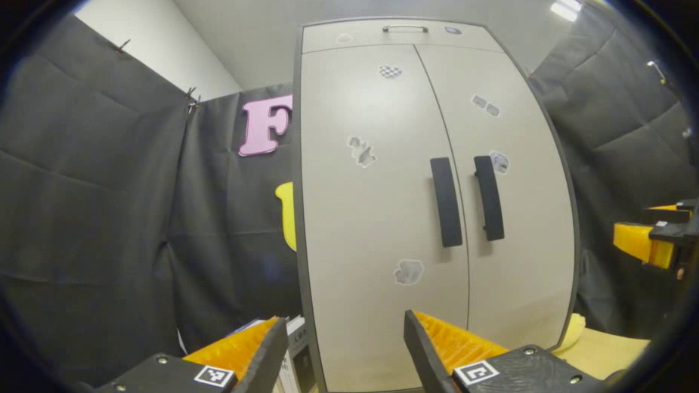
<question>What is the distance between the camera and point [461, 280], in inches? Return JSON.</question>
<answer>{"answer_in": 18.3}</answer>
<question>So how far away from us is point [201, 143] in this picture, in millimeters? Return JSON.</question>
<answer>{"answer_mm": 1070}</answer>
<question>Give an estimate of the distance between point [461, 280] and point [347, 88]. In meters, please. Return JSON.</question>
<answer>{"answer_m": 0.593}</answer>
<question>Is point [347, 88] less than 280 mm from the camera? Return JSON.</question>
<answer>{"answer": false}</answer>
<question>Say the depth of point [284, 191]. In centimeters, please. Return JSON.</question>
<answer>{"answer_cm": 104.7}</answer>
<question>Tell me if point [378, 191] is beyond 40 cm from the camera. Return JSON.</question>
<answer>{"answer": true}</answer>
